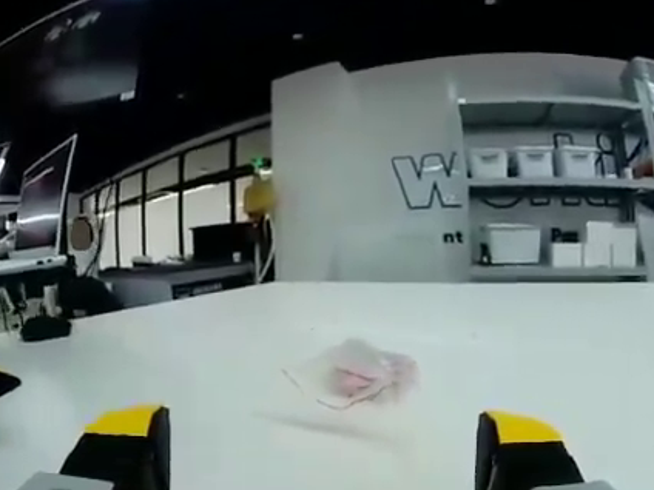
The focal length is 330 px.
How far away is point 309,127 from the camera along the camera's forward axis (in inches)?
114.08

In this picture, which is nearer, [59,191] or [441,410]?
[441,410]

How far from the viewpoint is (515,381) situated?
24.7 centimetres

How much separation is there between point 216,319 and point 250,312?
82mm

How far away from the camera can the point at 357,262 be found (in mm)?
2819

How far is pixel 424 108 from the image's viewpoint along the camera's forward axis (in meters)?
2.601

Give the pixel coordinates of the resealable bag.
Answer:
(352, 376)

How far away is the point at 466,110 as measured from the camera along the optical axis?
6.640ft

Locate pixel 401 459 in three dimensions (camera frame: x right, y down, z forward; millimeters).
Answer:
(47, 128, 162)

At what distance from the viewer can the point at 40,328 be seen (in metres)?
0.367

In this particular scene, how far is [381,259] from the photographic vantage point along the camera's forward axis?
274.7 cm

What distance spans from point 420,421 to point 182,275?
2253 millimetres

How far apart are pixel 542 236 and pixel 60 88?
2906 millimetres

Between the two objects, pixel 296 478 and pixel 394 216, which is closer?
pixel 296 478

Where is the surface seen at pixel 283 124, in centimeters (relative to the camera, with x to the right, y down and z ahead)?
(-41.2, -117.2, 298.6)

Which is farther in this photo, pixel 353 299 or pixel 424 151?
pixel 424 151

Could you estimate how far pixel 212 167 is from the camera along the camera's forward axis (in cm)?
409.1

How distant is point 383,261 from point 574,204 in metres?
1.750
